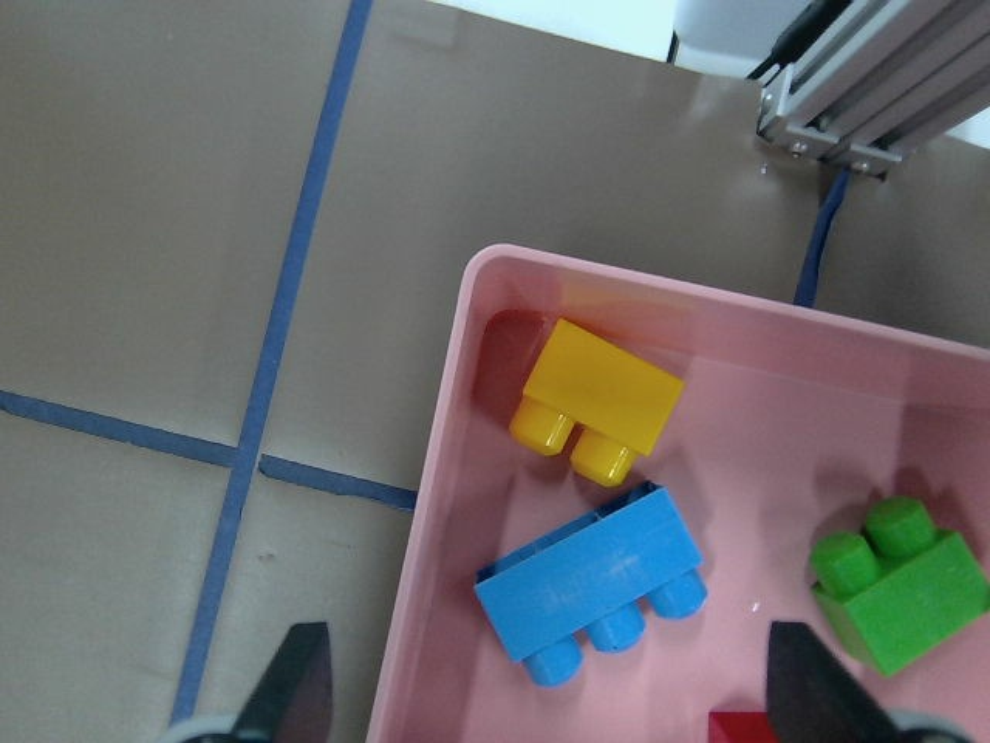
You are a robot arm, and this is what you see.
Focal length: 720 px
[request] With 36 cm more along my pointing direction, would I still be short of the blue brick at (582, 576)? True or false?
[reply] false
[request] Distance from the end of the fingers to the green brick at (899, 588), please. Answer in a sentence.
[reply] The fingertips are 23.1 cm from the green brick at (899, 588).
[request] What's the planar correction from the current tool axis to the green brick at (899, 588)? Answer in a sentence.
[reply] To line the gripper up with the green brick at (899, 588) in its own frame, it should move 16.4 cm to the right and 5.5 cm down.
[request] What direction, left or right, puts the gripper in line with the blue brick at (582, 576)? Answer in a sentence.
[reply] That's right.
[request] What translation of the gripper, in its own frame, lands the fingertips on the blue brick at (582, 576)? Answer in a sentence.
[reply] Using the gripper's own axes, the move from the fingertips to the blue brick at (582, 576) is 2.3 cm to the right, 4.8 cm down and 14.9 cm forward.
